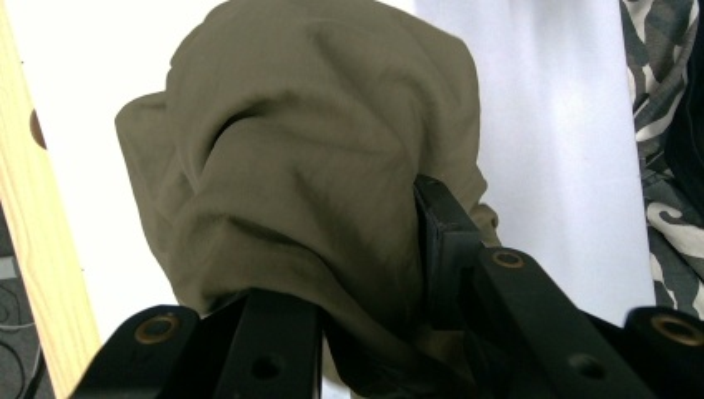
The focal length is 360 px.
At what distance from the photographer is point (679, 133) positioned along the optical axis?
0.310 m

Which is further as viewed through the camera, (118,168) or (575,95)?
(118,168)

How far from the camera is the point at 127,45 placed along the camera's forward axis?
0.315m

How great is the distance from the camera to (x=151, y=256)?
1.104 ft

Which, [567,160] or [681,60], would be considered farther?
[681,60]

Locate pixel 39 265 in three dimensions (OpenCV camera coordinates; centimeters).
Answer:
(-32.6, 6.8, 37.2)

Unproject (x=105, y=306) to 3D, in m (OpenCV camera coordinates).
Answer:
(-0.242, 0.105, 0.351)

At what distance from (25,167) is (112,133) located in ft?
0.353

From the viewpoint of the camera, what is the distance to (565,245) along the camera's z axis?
0.933 feet

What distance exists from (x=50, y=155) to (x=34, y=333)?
1.218 meters

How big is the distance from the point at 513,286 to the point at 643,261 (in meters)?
0.291

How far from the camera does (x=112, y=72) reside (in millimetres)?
319

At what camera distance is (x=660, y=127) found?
0.332 metres

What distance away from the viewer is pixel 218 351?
6.6 cm

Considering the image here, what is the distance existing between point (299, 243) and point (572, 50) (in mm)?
286

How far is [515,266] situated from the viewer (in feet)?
0.236

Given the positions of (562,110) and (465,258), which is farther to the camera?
(562,110)

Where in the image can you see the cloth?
(308, 192)
